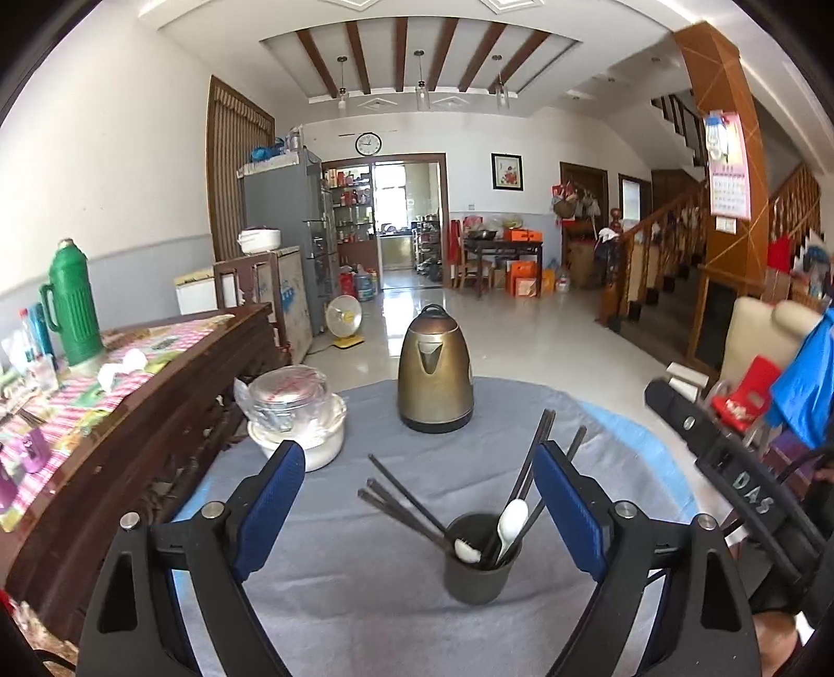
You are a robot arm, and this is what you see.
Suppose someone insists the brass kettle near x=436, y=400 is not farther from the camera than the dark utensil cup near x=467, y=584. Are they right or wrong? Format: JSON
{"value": "wrong"}
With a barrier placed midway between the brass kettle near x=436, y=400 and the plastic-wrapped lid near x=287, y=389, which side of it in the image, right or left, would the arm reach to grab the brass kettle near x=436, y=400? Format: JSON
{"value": "right"}
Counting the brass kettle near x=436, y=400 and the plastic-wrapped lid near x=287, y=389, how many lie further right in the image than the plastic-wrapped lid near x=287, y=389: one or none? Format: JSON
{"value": "one"}
